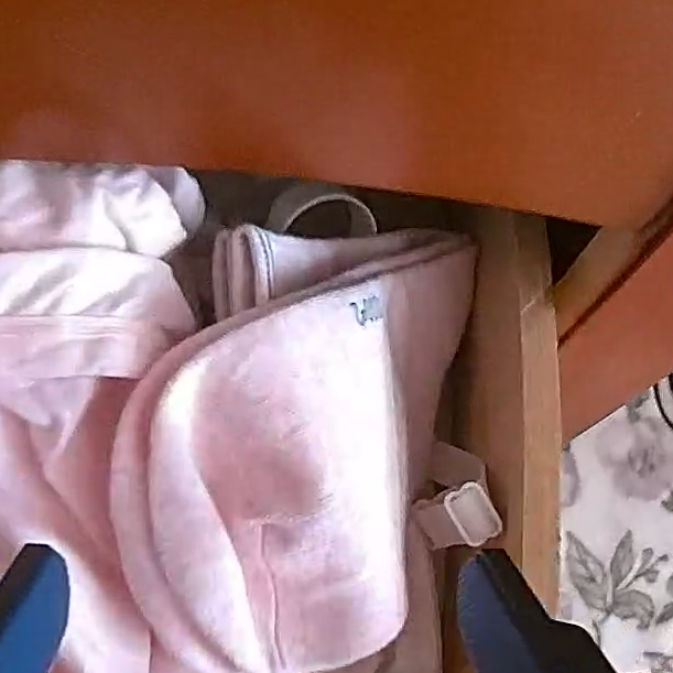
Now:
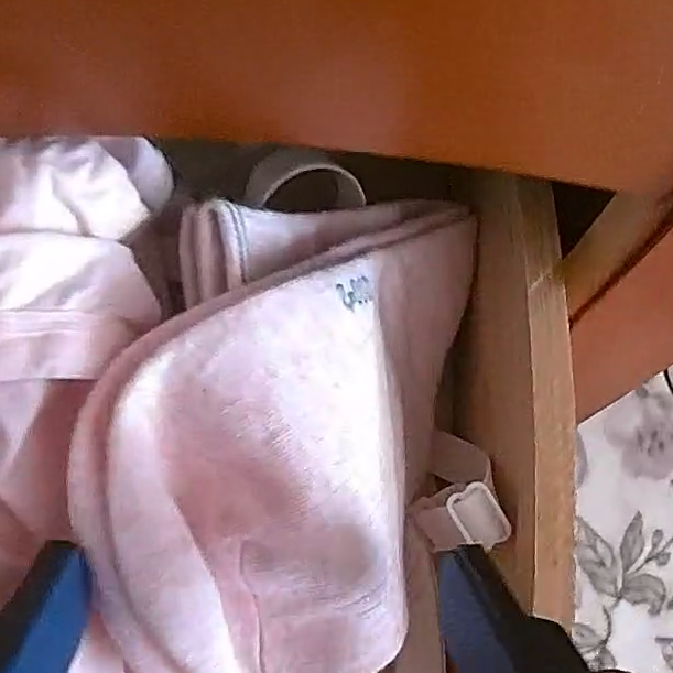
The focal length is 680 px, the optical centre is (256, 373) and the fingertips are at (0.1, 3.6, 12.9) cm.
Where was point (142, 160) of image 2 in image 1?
[181, 187]
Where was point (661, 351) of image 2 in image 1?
[651, 368]
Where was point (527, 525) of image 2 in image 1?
[515, 525]
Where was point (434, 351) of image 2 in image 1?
[436, 367]
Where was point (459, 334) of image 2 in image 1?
[459, 352]
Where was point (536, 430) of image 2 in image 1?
[526, 439]
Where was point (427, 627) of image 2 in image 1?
[425, 616]
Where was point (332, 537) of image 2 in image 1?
[342, 524]
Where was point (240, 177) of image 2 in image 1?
[264, 205]
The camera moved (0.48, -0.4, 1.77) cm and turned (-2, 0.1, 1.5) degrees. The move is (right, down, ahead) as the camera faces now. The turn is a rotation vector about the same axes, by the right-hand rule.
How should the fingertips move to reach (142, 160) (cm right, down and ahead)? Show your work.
Same point in image 1: (181, 187)
Lens distortion: too large to triangulate
Depth by eye ≈ 13.5 cm
Right of the camera ≈ -2.4 cm
Down from the camera ≈ -4.4 cm
Offset = (right, down, depth) − fingertips = (-2.4, -4.4, 13.5) − (0.1, 3.6, 12.9) = (-2.5, -8.0, 0.6) cm
Between the fingers? no
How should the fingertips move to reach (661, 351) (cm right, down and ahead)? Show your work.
Same point in image 1: (651, 368)
Lens distortion: too large to triangulate
Depth by eye ≈ 16.9 cm
Right of the camera ≈ 11.6 cm
Down from the camera ≈ -0.6 cm
Offset = (right, down, depth) − fingertips = (11.6, -0.6, 16.9) − (0.1, 3.6, 12.9) = (11.5, -4.2, 4.0) cm
Between the fingers? no
